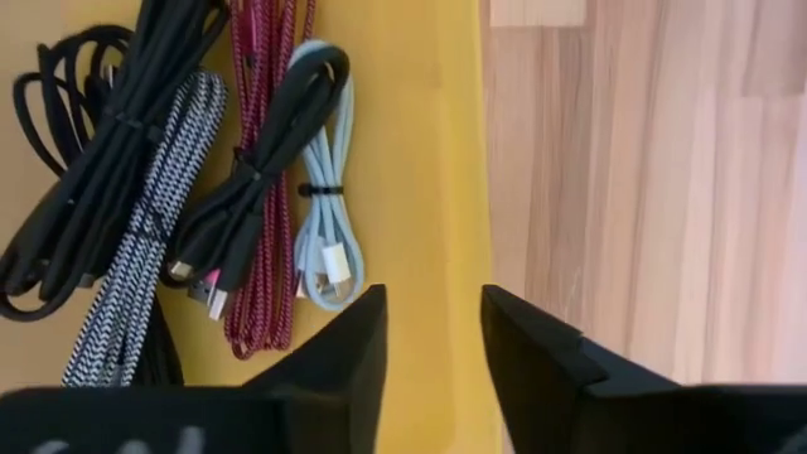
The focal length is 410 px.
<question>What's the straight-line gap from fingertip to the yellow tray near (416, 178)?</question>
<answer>The yellow tray near (416, 178) is 0.091m away.</answer>
